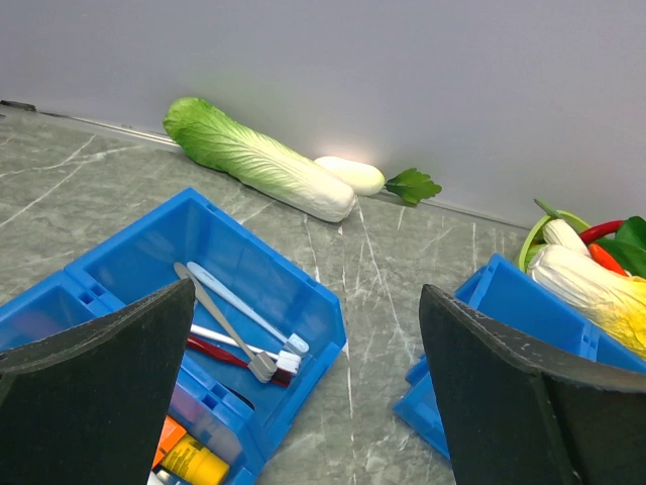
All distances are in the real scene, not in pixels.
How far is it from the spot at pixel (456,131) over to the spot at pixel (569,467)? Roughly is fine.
634 millimetres

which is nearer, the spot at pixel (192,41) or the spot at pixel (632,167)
the spot at pixel (192,41)

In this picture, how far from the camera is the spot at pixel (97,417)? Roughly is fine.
86 millimetres

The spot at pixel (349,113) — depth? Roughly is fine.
610 millimetres

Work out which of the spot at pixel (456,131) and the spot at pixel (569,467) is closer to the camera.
the spot at pixel (569,467)

